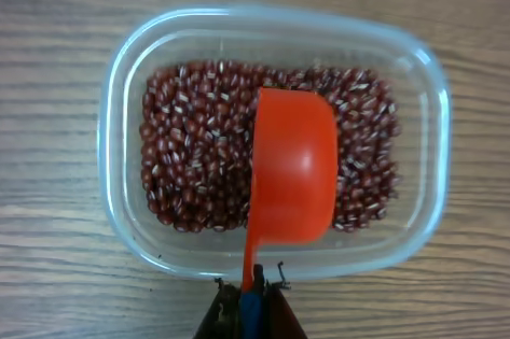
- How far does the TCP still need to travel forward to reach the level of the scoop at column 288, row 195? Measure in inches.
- ~1.3 inches
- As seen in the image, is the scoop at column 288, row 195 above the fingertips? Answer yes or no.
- Yes
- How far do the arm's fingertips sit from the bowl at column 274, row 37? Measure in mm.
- ~115 millimeters
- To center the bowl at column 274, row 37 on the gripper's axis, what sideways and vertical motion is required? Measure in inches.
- Right 0.2 inches; up 2.5 inches
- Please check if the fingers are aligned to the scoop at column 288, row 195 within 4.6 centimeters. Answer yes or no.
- Yes
